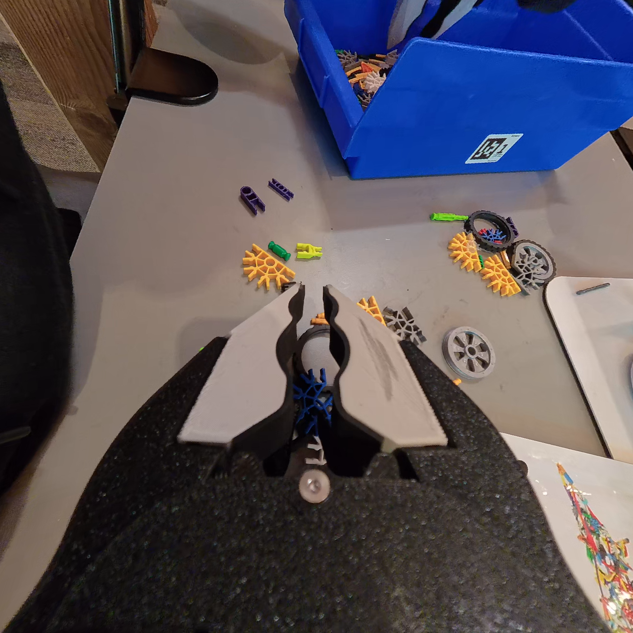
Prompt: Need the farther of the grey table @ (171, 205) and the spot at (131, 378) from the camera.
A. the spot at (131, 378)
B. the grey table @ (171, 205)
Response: B. the grey table @ (171, 205)

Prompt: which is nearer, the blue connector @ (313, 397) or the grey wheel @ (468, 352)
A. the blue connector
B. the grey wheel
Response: A. the blue connector

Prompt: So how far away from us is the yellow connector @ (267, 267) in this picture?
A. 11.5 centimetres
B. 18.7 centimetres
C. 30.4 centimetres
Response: B. 18.7 centimetres

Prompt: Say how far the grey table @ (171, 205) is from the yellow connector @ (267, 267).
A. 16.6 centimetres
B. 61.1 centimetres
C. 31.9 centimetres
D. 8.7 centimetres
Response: D. 8.7 centimetres

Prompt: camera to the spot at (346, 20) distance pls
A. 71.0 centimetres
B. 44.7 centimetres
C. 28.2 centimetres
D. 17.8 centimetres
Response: C. 28.2 centimetres

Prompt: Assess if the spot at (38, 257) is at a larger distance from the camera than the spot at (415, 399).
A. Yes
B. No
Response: A. Yes

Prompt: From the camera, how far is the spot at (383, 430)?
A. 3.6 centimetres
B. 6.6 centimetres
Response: B. 6.6 centimetres

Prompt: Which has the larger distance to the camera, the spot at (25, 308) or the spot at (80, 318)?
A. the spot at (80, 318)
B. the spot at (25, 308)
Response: A. the spot at (80, 318)

